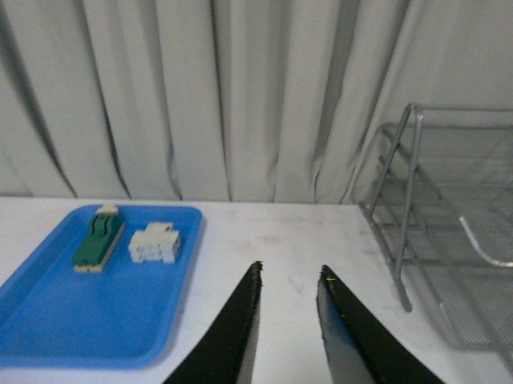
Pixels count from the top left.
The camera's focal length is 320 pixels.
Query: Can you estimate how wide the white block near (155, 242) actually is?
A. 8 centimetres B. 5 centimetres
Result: A
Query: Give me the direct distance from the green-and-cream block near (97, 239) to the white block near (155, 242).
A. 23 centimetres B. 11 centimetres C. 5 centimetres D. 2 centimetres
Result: B
